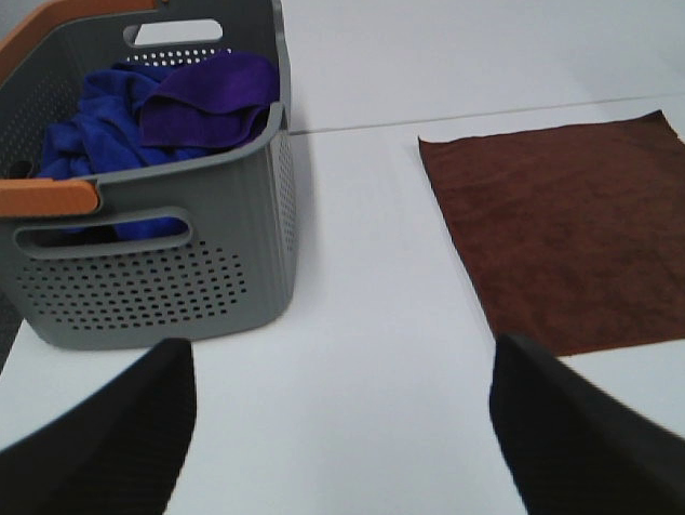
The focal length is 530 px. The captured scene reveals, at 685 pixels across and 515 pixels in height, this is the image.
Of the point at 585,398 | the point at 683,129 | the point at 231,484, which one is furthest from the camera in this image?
the point at 683,129

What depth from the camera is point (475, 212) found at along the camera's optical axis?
1.932ft

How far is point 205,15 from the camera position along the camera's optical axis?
0.615 meters

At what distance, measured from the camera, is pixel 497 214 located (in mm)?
585

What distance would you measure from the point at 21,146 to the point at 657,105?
0.778m

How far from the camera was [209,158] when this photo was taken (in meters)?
0.350

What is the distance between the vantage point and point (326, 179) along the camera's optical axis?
645 millimetres

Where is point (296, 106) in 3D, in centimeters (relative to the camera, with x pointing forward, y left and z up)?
(77.1, 6.7, 22.0)

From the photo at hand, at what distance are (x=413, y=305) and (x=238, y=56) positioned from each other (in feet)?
1.101

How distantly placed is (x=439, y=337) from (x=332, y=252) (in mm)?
146

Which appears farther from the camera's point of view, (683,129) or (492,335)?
(683,129)

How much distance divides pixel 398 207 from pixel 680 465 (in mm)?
538

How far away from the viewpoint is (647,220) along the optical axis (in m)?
0.567

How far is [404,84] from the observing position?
80.4 cm

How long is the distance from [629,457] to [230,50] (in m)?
0.660

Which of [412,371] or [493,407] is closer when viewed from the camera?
[493,407]

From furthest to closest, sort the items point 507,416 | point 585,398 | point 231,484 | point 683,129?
point 683,129 > point 231,484 > point 507,416 > point 585,398

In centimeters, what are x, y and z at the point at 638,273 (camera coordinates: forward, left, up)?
(51.7, -28.3, -1.5)

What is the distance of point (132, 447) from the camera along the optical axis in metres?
0.089

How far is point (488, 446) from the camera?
407 mm

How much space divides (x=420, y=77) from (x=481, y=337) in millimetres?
489

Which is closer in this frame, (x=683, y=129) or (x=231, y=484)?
(x=231, y=484)

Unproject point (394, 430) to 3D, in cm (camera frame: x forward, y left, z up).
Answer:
(41.8, -4.0, -13.2)
